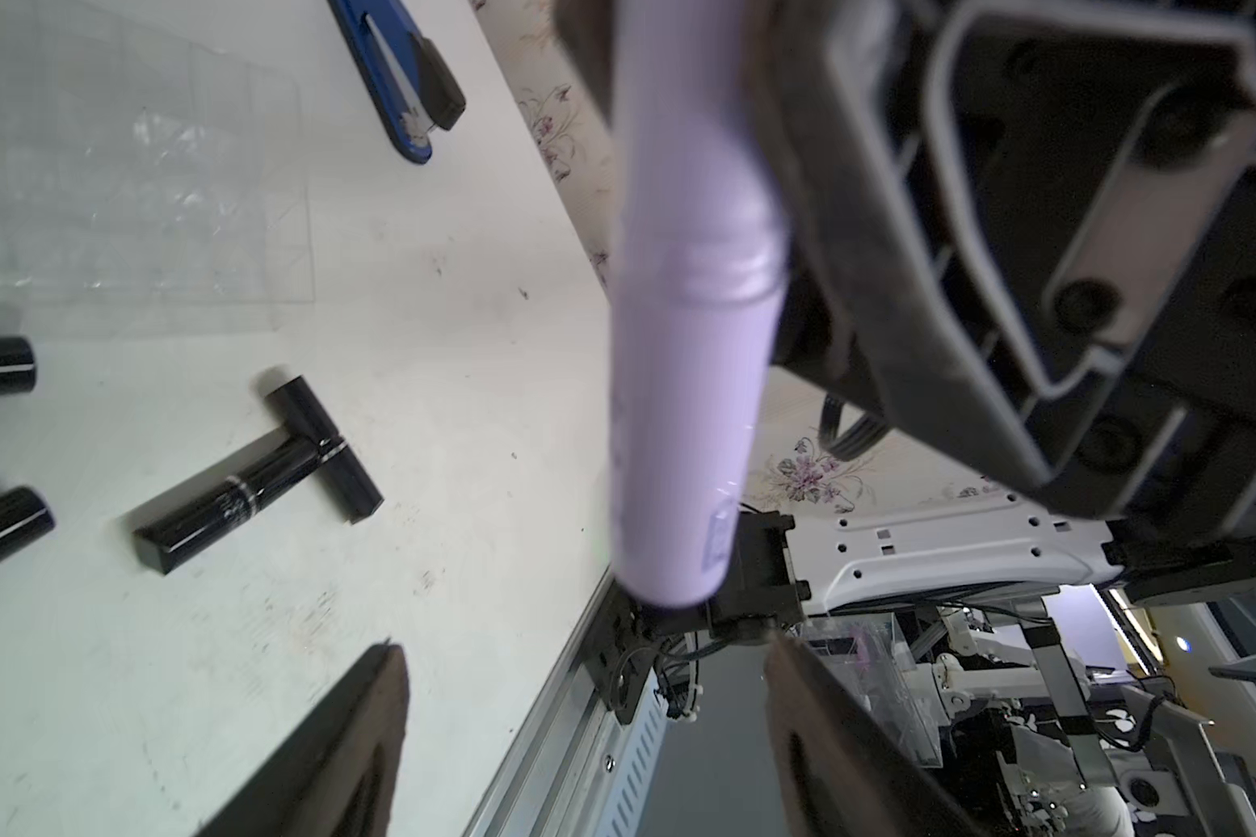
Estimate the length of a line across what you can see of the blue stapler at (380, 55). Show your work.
Real size ≈ 5.9 cm
Edges: (358, 67), (422, 35)
Apparent size = √((422 - 358)² + (67 - 35)²) = 72 px
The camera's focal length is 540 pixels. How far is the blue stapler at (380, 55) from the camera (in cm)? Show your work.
Distance from the camera = focal length · real size / apparent size = 540 · 5.9 / 72 = 44.2 cm
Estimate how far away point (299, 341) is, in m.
0.31
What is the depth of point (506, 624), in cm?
36.1
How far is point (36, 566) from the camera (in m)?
0.19
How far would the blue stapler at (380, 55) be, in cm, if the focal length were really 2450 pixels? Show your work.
Distance from the camera = focal length · real size / apparent size = 2450 · 5.9 / 72 = 200.8 cm
